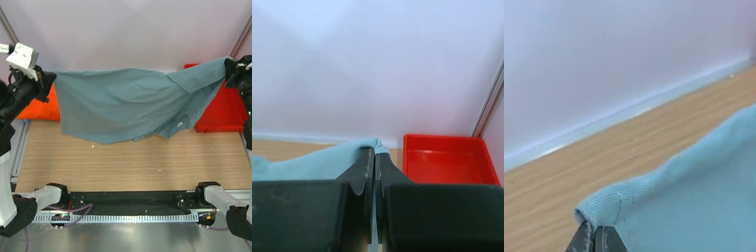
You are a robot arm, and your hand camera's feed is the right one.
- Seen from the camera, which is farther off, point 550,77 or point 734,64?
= point 734,64
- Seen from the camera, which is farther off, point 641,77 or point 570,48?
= point 641,77
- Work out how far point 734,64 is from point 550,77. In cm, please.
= 41.0
